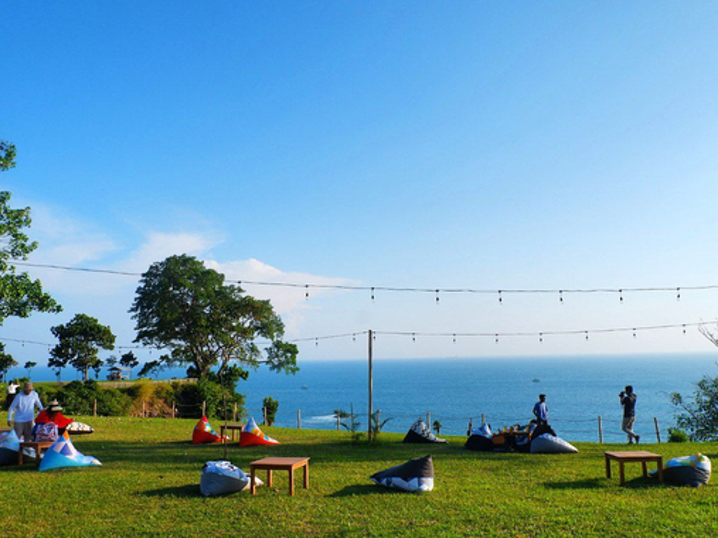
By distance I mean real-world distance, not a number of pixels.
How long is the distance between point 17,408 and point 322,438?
29.0ft

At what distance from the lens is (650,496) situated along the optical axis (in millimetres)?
8788

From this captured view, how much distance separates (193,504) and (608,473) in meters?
7.31

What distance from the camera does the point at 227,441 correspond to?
16.8 metres

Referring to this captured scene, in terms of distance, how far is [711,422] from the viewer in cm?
3353

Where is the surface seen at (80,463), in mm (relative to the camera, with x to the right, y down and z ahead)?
(-5883, 4112, 11981)

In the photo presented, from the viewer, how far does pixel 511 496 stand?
8.91 metres

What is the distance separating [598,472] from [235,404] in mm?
27998

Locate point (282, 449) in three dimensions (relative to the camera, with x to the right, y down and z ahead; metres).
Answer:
(-2.04, 4.81, 15.15)

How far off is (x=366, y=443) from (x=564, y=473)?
655 cm

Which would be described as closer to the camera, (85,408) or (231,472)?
(231,472)

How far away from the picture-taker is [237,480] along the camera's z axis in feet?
29.6

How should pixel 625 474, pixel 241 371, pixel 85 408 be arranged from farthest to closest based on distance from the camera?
pixel 241 371 > pixel 85 408 > pixel 625 474

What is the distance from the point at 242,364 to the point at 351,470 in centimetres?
3121

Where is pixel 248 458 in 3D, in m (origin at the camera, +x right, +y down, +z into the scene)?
(-2.59, 4.43, 13.32)

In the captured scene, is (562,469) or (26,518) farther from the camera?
(562,469)

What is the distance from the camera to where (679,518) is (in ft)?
24.3

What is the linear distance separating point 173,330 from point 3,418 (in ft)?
61.7

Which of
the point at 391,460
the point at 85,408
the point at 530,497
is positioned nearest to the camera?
the point at 530,497

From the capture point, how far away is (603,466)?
11851 mm

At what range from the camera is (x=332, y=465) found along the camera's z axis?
12296 millimetres

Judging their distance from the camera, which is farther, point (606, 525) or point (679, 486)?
point (679, 486)

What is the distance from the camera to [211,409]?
118 ft
